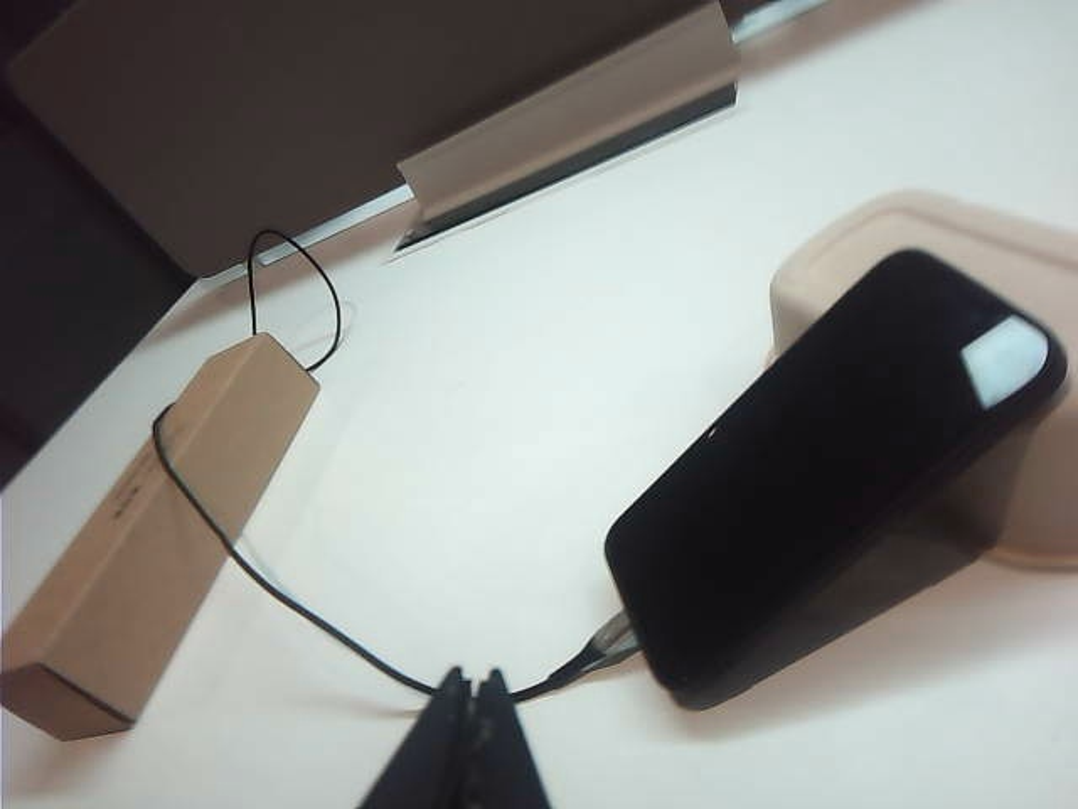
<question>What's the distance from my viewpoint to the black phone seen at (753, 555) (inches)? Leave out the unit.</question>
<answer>10.1</answer>
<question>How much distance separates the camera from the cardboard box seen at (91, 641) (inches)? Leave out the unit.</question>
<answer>16.4</answer>
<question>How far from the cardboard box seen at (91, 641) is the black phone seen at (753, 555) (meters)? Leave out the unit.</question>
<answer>0.363</answer>
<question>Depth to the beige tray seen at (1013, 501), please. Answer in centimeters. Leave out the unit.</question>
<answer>23.8</answer>
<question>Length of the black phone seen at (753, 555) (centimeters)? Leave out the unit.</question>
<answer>16.3</answer>
